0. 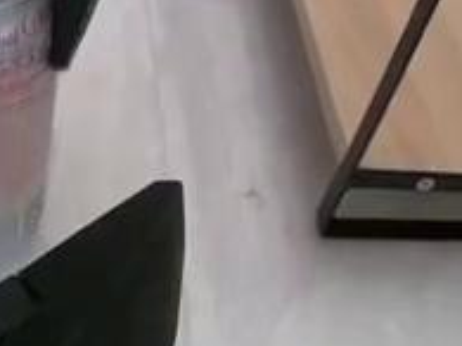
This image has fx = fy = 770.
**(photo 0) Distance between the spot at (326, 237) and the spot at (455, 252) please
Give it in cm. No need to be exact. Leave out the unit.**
6

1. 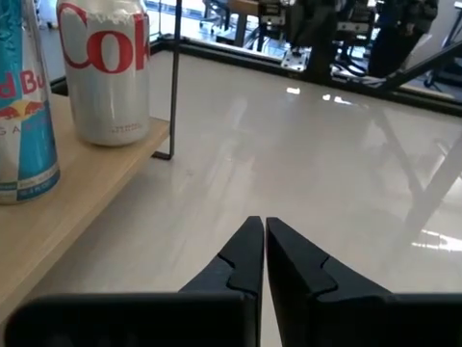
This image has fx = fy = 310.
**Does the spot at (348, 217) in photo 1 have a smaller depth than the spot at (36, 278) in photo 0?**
no

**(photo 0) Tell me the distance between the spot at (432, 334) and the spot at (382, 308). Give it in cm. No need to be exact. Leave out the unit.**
2

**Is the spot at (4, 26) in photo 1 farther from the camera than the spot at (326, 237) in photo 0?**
no

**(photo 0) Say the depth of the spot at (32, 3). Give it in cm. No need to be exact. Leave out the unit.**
22

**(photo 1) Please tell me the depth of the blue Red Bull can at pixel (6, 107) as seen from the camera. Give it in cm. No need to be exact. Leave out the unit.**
17

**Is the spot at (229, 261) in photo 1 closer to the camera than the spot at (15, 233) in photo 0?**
yes

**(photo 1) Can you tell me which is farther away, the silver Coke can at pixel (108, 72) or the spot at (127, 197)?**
spot at (127, 197)

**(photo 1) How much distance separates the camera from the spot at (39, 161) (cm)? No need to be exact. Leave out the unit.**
20

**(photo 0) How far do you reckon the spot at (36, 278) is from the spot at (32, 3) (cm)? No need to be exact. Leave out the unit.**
16

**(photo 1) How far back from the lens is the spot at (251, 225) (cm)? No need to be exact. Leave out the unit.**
10

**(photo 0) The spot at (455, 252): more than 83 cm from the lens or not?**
no

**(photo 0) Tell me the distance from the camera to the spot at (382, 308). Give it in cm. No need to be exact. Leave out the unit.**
33

